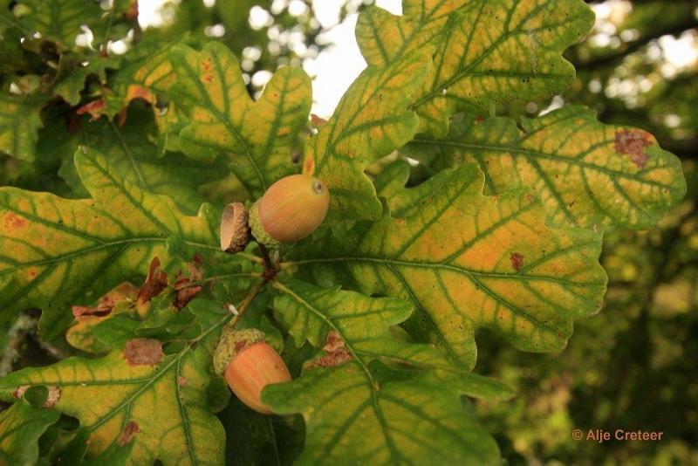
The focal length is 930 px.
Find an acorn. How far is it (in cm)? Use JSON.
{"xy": [249, 366], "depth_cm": 24.4}
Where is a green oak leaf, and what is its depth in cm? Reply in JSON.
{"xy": [470, 266], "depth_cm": 25.4}
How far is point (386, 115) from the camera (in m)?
0.23
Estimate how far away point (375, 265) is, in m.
0.27
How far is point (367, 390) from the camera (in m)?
0.23
